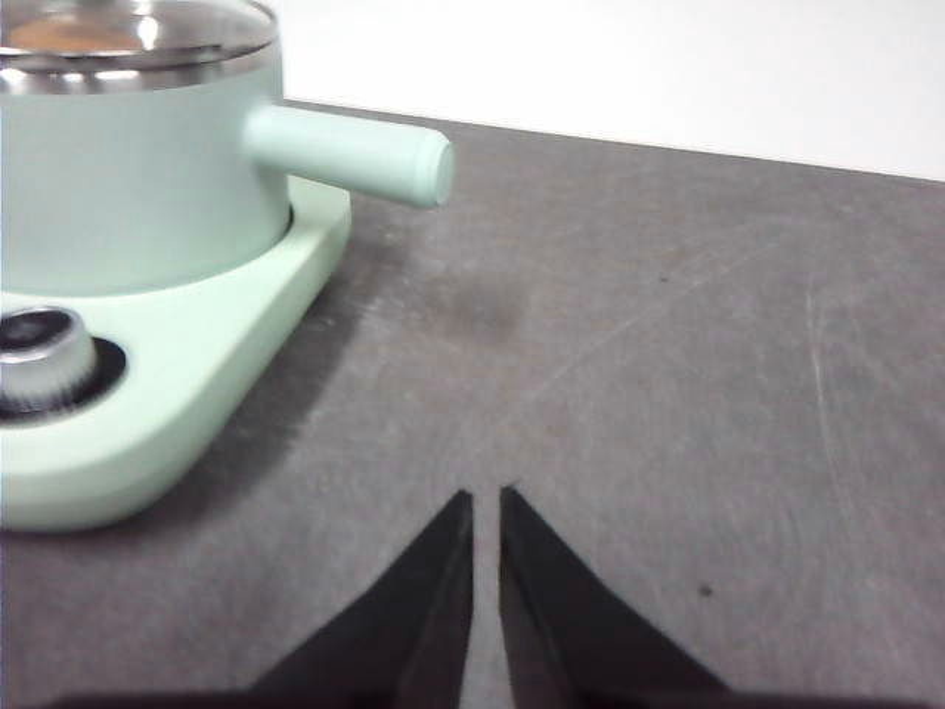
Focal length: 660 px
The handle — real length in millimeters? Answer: 85
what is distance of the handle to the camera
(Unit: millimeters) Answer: 265
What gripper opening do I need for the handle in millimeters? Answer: 29
